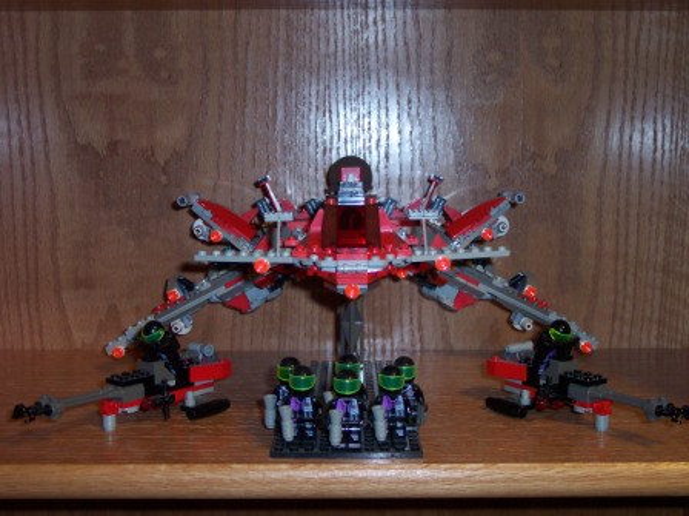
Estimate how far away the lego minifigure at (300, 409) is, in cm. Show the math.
Opposite edges: (299, 365), (299, 442)
Actual size ≈ 4.2 cm
Size in the image = 442 − 365 = 77 px
Focal length ≈ 1010 px
Depth = focal length × actual size ÷ size in the image = 1010 × 4.2 ÷ 77 = 55.1 cm
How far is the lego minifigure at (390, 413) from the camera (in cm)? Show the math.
Opposite edges: (391, 364), (399, 450)
Actual size ≈ 4.7 cm
Size in the image = √((399 − 391)² + (450 − 364)²) = 86 px
Depth = focal length × actual size ÷ size in the image = 1010 × 4.7 ÷ 86 = 55.2 cm
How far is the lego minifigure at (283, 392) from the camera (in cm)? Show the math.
Opposite edges: (292, 356), (264, 427)
Actual size ≈ 4.3 cm
Size in the image = √((292 − 264)² + (427 − 356)²) = 76 px
Depth = focal length × actual size ÷ size in the image = 1010 × 4.3 ÷ 76 = 57.1 cm
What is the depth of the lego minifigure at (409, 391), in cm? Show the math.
Opposite edges: (402, 355), (421, 424)
Actual size ≈ 4.1 cm
Size in the image = √((421 − 402)² + (424 − 355)²) = 72 px
Depth = focal length × actual size ÷ size in the image = 1010 × 4.1 ÷ 72 = 57.5 cm
